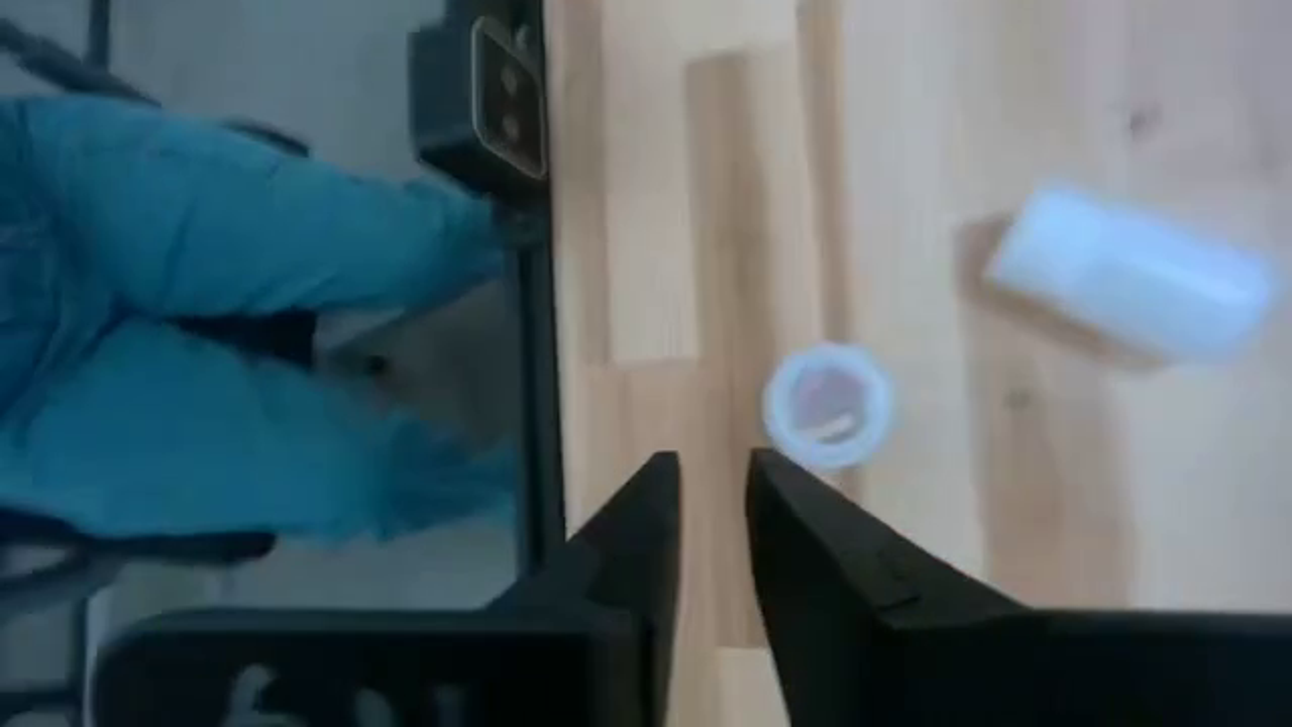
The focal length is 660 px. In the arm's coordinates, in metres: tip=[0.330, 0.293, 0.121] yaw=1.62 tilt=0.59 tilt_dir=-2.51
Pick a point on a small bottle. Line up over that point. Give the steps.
Small bottle: at (826, 404)
Where the gripper would land: (807, 462)
Error right in the image ≈ 0.013 m
Error up in the image ≈ 0.015 m
Image right, in the arm's axes = (cos(yaw), sin(yaw)) = (cos(1.62), sin(1.62)) = (-0.049, 0.999)
Image up, in the arm's axes = (-sin(yaw), cos(yaw)) = (-0.999, -0.049)
Move = error right × image right + error up × image up = 0.013 × (-0.049, 0.999) + 0.015 × (-0.999, -0.049) = (-0.016, 0.012) m
Target = tip + move = (0.330, 0.293) + (-0.016, 0.012) = (0.314, 0.305) m
Distance to move = √((-0.016)² + 0.012²) = 0.02000 m
Lined up already (within 0.02 m)? 0.02000 ≥ 0.02, so no
